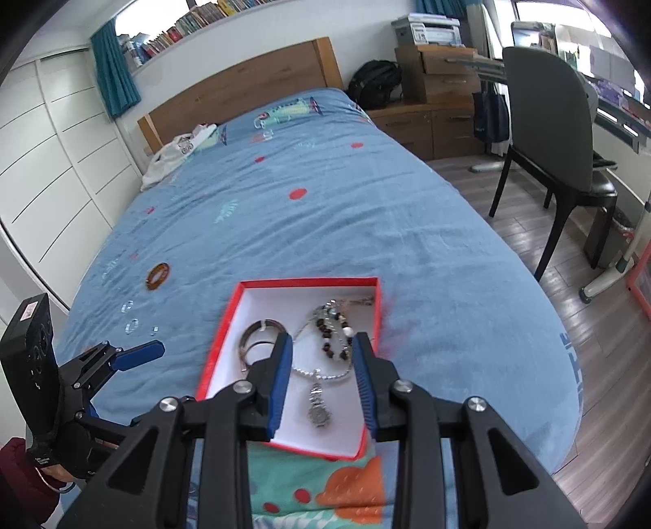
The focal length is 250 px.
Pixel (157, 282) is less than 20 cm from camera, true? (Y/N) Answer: N
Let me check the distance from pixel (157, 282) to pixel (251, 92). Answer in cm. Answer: 155.5 cm
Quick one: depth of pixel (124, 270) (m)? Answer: 0.587 m
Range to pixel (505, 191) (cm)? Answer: 112.1 cm
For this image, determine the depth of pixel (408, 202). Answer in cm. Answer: 43.4 cm
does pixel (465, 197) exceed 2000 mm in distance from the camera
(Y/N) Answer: N
